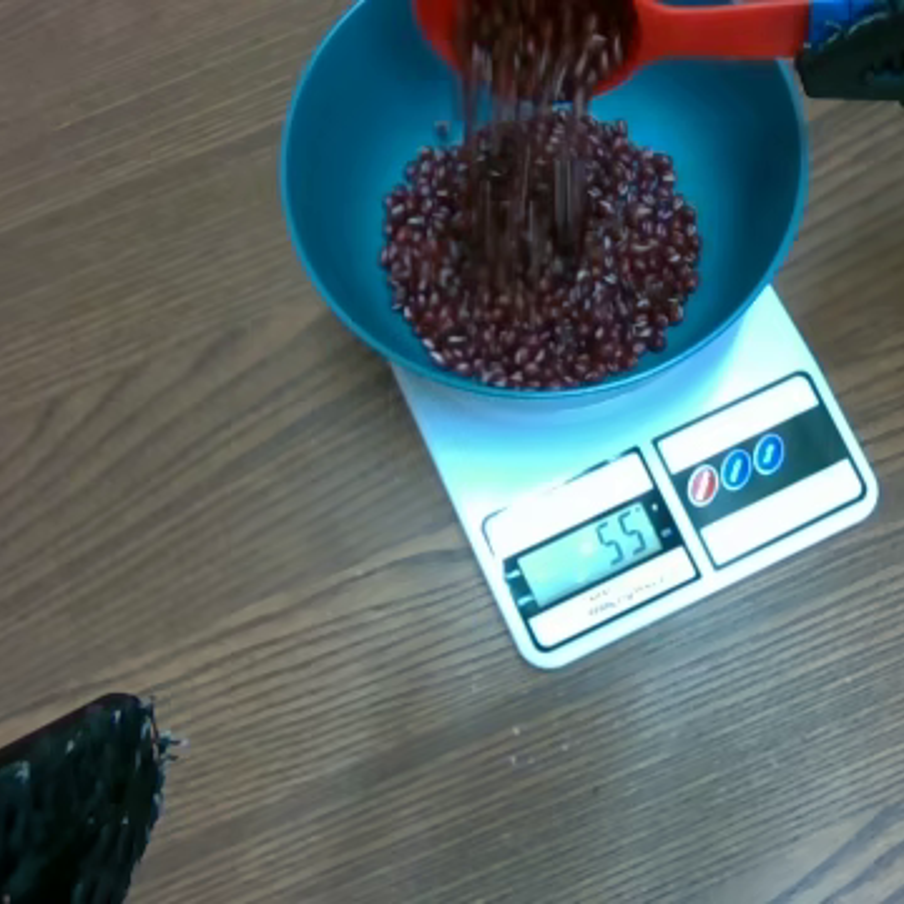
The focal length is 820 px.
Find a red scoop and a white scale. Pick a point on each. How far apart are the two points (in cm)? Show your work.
Red scoop: pixel (739, 41), depth: about 21.9 cm
White scale: pixel (639, 493), depth: about 31.4 cm
Difference across the image: about 12.8 cm
Depth difference = 31.4 - 21.9 = 9.5 cm
Straight-line distance = sqrt(difference across the image^2 + depth difference^2) = sqrt(12.8^2 + 9.5^2) = 15.9 cm
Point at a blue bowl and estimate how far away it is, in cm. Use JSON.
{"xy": [711, 111], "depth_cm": 30.4}
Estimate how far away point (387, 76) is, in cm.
29.6
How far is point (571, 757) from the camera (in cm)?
31.0
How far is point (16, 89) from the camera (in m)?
0.394
